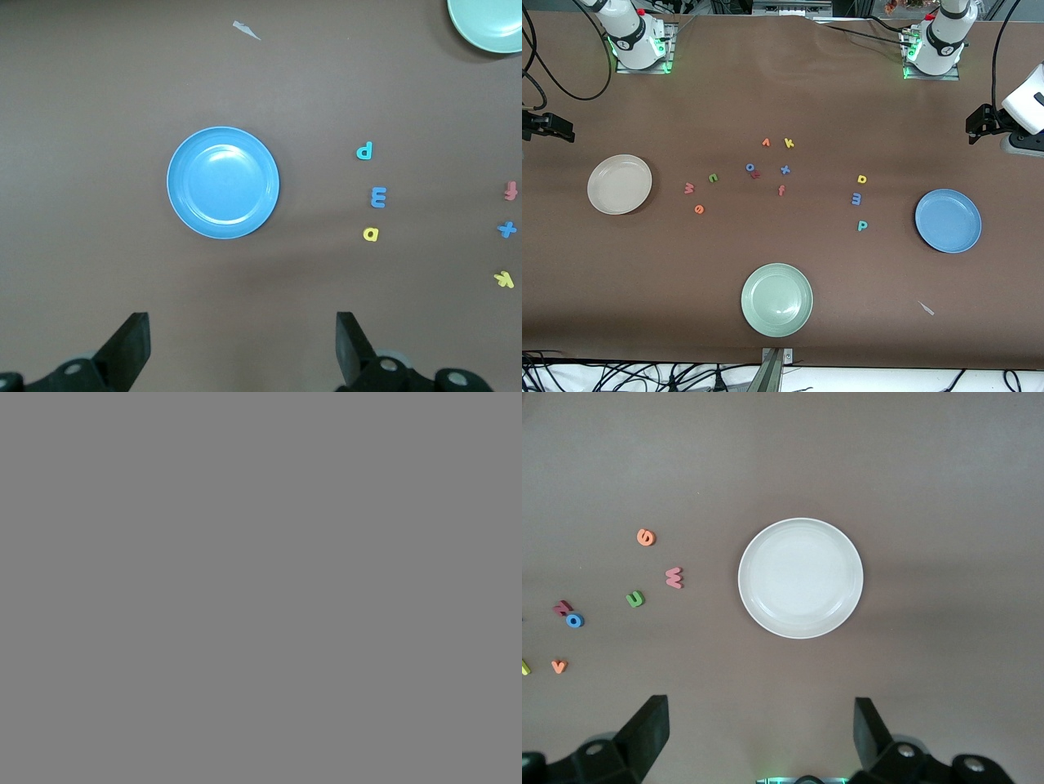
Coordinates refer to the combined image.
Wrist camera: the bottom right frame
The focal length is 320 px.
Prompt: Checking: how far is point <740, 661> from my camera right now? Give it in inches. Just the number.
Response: 22.5

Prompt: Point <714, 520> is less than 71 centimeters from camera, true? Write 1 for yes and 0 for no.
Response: 1

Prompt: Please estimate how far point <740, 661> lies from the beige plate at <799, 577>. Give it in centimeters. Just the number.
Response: 19.0

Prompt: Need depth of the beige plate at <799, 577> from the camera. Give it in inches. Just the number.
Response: 20.5

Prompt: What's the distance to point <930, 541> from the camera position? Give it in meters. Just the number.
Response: 0.503

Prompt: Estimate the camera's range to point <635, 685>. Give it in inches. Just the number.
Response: 23.2

